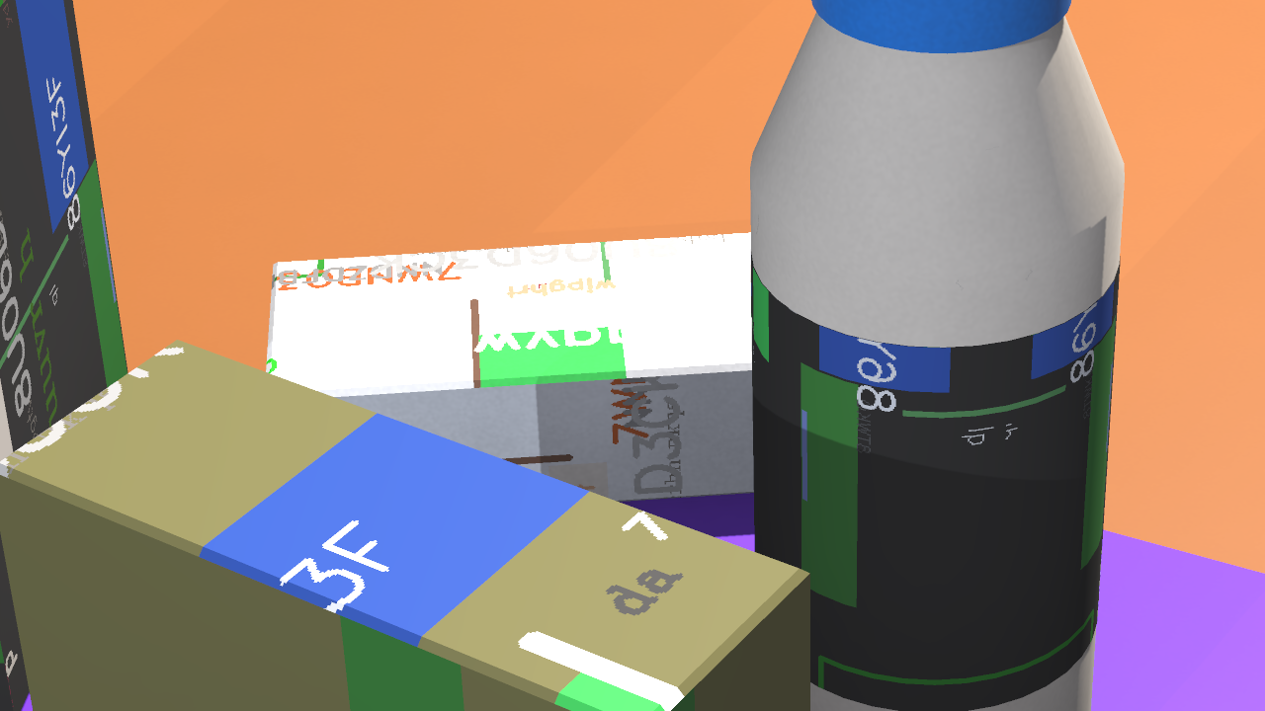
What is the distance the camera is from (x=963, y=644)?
369mm

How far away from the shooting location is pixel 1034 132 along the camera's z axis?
1.112 ft

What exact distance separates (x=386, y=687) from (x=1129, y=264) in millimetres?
226

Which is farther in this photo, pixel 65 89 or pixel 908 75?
pixel 65 89

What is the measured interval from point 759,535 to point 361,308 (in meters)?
0.090

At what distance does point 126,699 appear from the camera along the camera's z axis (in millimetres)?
327

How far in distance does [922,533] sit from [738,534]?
76mm

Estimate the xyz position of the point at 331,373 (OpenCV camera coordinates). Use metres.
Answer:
(-0.043, 0.003, 0.430)

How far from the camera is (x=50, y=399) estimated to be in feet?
1.352

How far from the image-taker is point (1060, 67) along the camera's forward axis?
0.341 m

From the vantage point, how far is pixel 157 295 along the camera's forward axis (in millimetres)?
495

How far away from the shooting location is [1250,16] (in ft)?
1.863

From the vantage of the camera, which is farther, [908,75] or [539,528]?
[908,75]

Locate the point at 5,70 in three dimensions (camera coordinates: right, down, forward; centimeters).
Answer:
(-8.1, -3.7, 38.8)

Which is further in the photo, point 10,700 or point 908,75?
point 10,700

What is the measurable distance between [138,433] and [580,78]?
0.242m

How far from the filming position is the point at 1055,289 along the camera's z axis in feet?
1.133
